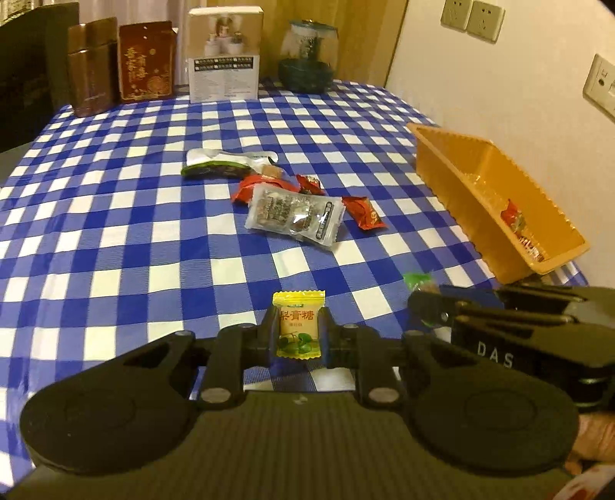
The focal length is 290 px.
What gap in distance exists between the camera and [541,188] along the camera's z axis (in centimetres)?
32.2

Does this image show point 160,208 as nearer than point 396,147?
Yes

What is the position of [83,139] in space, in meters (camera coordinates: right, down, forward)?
(-0.352, -0.168, 0.349)

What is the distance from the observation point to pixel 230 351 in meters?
0.082

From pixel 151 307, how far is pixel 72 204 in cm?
18.3

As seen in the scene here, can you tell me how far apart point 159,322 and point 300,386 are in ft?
0.366

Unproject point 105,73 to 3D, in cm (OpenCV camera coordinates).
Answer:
(-36.7, -32.2, 38.1)

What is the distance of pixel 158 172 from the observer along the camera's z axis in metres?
0.312

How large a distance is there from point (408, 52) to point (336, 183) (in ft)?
1.841

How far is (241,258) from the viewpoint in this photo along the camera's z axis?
0.246 meters

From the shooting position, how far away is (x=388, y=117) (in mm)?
540

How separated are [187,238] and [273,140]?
0.705 feet

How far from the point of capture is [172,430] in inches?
1.78

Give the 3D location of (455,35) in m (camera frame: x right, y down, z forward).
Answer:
(0.353, -0.465, 0.447)

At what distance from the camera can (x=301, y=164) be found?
1.182 feet

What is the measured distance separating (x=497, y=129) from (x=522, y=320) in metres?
0.514

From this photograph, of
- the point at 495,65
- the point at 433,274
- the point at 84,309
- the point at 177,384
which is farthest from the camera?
the point at 495,65

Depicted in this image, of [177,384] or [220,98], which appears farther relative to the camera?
[220,98]

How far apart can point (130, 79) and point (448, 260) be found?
604mm

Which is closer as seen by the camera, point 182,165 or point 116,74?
point 182,165

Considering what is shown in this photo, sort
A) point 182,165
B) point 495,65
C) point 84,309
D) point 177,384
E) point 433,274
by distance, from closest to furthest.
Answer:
point 177,384, point 84,309, point 433,274, point 182,165, point 495,65

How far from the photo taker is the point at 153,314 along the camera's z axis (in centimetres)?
19.3

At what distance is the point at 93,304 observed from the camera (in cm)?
18.5
